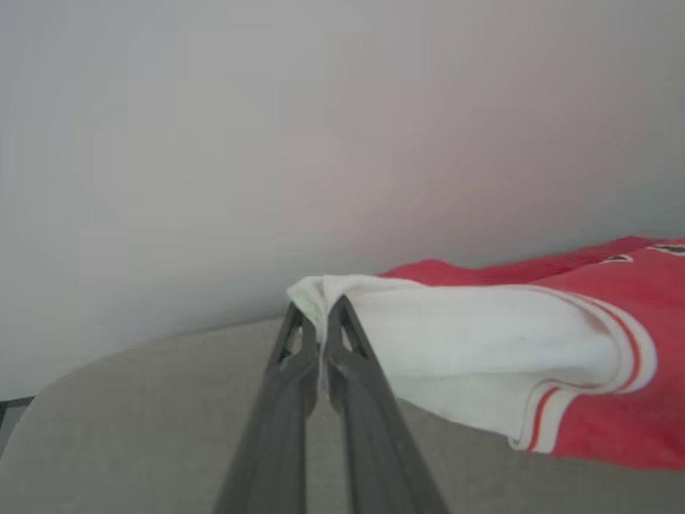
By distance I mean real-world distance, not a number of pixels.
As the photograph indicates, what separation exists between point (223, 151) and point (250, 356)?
6.71 inches

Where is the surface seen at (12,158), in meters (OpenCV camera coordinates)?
(-0.273, -0.082, 0.286)

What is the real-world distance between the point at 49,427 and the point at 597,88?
514 mm

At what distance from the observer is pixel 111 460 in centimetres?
25.8

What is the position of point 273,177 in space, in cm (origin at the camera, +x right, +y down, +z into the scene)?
(-6.2, -7.2, 33.2)

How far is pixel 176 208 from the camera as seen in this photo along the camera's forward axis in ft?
1.148

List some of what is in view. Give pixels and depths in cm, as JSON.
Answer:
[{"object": "plain pale wall", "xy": [141, 136], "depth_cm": 28.6}]

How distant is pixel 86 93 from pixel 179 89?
0.223 feet

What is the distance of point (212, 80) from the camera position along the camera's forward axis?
25.9cm

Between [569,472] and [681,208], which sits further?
[681,208]

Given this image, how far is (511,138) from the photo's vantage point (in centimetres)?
33.1

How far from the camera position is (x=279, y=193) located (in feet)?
1.142

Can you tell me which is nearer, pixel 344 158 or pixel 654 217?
pixel 344 158

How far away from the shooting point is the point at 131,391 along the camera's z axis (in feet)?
0.949

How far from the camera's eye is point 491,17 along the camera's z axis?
10.18 inches

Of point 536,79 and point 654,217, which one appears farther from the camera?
point 654,217

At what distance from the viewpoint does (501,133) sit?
12.84 inches

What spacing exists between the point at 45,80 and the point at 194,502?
308 mm
